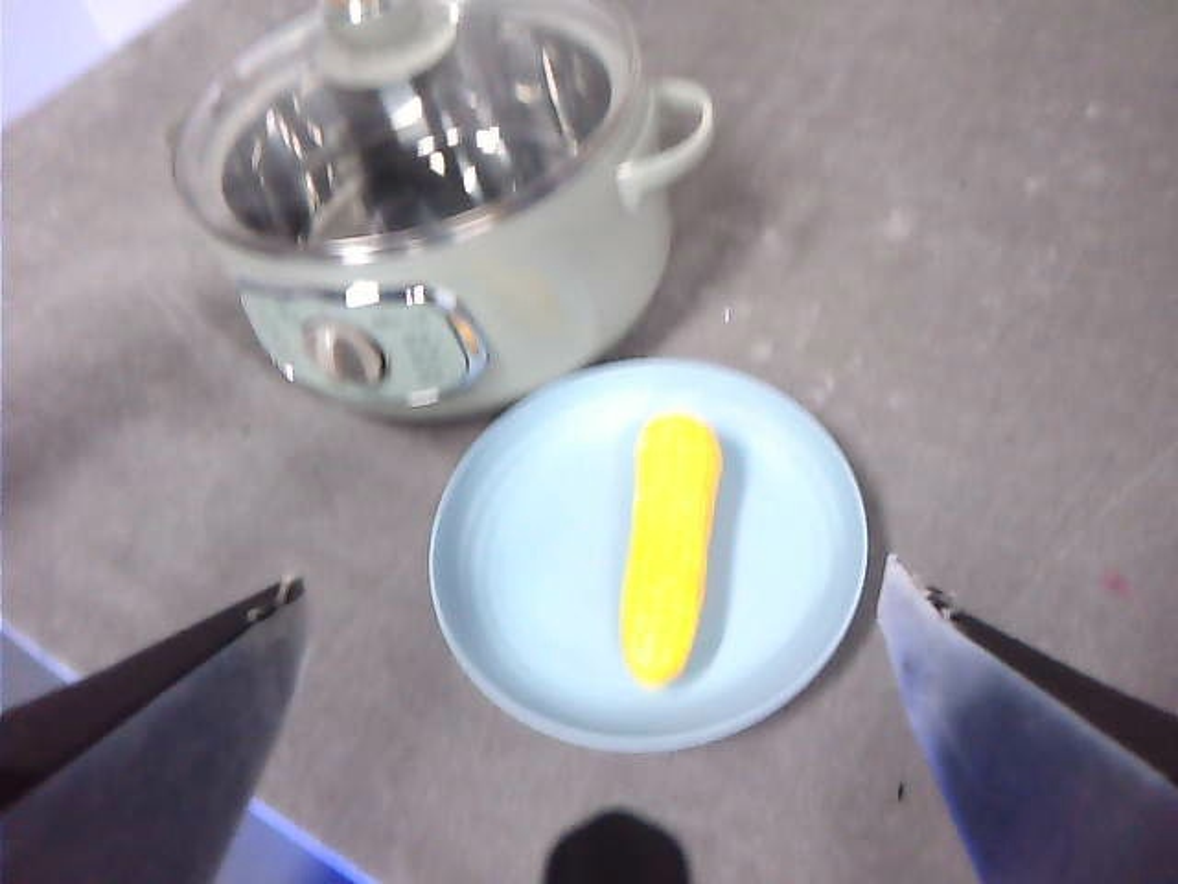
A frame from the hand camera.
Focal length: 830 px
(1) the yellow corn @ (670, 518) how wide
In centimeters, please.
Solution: I'd estimate 3.5 cm.
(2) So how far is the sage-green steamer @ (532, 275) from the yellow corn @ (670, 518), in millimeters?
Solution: About 127 mm, straight-line.
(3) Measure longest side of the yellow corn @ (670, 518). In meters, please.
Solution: Somewhere around 0.128 m.
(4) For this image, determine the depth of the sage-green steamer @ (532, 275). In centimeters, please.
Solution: Close to 38.0 cm.
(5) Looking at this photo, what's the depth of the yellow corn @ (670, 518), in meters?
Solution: Roughly 0.366 m.
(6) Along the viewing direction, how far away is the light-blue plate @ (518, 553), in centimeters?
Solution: 40.3 cm, roughly.
